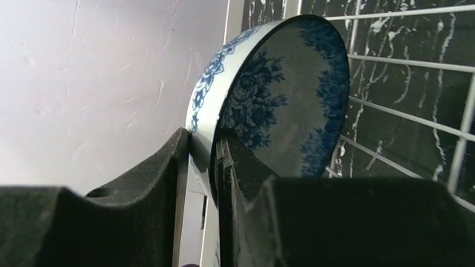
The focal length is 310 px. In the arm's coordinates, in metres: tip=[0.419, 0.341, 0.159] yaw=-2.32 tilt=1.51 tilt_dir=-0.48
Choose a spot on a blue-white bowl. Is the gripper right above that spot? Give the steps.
Blue-white bowl: pixel (274, 85)
Spot straight below the gripper: (443, 149)
Offset right in the image ≈ -0.027 m
Offset up in the image ≈ 0.045 m
Image right, in the arm's axes = (cos(yaw), sin(yaw)) = (cos(-2.32), sin(-2.32)) = (-0.681, -0.732)
Image up, in the arm's axes = (-sin(yaw), cos(yaw)) = (0.732, -0.681)
Move = offset right × image right + offset up × image up = -0.027 × (-0.681, -0.732) + 0.045 × (0.732, -0.681) = (0.051, -0.011) m
New position = tip + move = (0.419, 0.341) + (0.051, -0.011) = (0.470, 0.330) m
Length of the move = √(0.051² + (-0.011)²) = 0.052 m
Lined up (within 0.02 m)? 0.052 ≥ 0.02, so no
